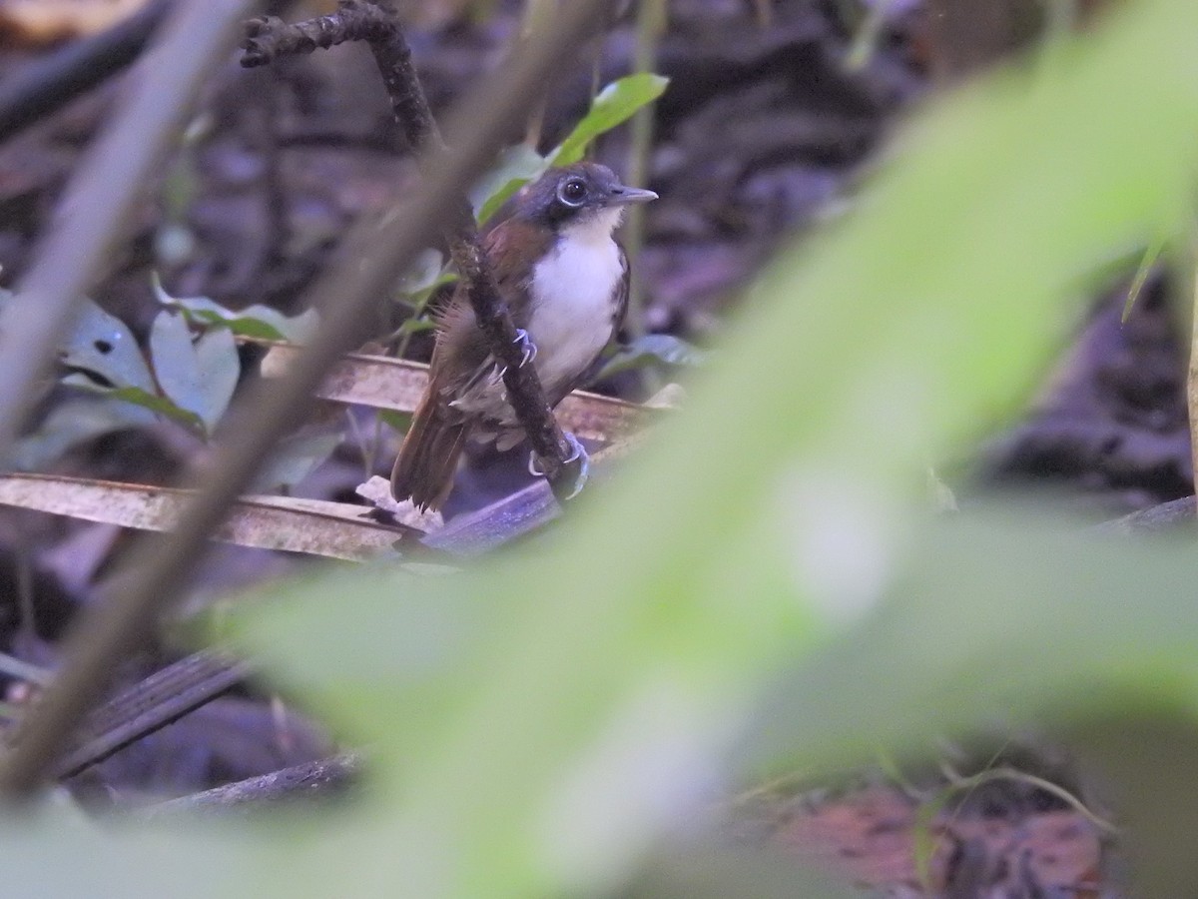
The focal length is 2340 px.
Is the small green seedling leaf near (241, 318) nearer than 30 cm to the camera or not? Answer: no
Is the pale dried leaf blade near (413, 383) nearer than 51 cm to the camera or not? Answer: no
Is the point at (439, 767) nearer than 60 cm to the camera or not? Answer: yes
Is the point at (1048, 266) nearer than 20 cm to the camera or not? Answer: no
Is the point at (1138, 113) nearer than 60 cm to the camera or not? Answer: yes
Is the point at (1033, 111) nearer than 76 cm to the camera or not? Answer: yes
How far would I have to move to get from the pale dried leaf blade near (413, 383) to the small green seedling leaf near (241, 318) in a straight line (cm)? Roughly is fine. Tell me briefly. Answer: Straight line: 6 cm.
